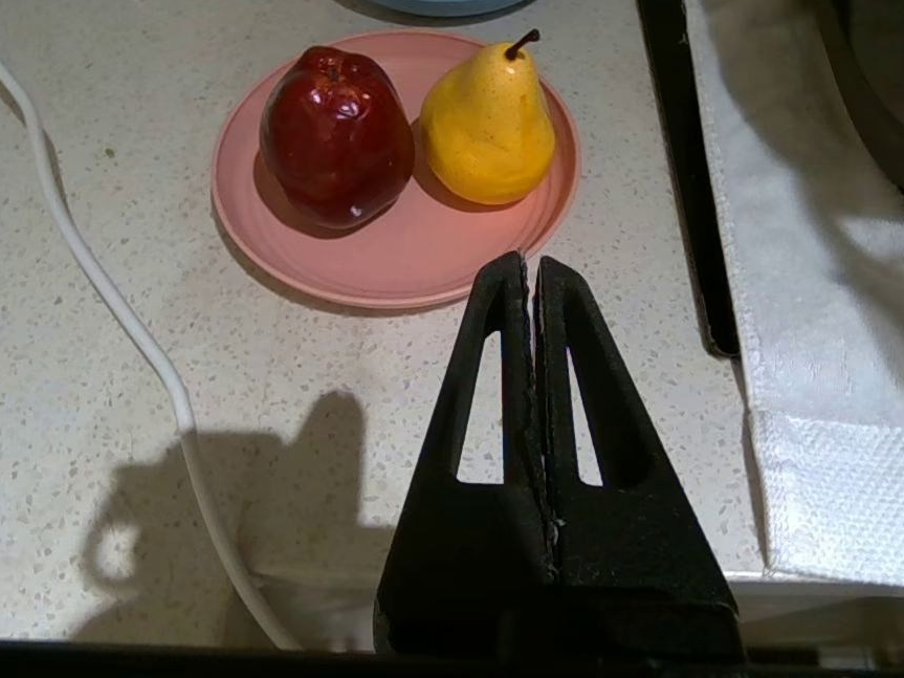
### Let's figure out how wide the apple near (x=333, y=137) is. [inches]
About 2.8 in, judging by the image.

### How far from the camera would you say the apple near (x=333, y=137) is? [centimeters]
It's about 30.5 cm away.

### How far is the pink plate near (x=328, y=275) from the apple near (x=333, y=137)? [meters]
It comes to 0.068 m.

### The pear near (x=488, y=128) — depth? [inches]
12.6 in from the camera.

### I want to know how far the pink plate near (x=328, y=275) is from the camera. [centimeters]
The pink plate near (x=328, y=275) sits about 33.5 cm away.

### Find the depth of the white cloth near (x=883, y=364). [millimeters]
It's roughly 313 mm from the lens.

